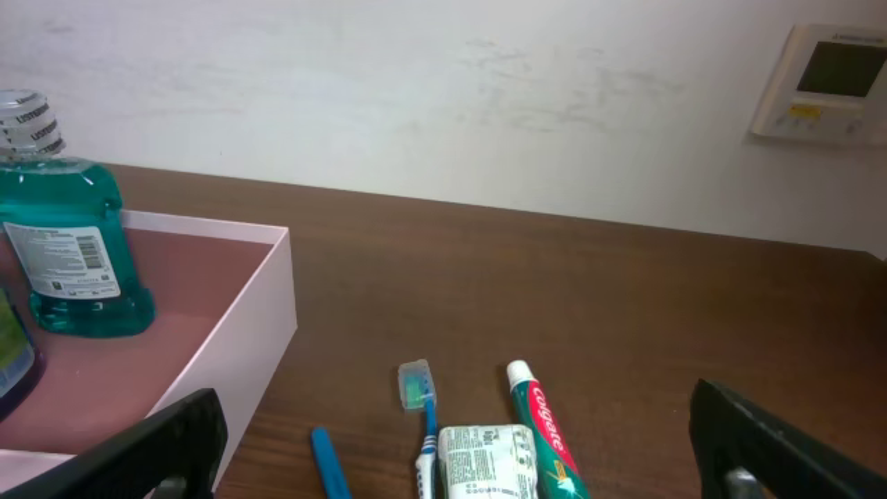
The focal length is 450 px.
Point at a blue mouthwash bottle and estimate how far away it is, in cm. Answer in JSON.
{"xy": [60, 194], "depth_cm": 27.5}
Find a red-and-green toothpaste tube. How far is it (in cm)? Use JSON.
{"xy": [531, 409], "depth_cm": 29.3}
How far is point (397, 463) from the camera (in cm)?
27.2
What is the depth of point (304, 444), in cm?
27.8
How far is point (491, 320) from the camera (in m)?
0.406
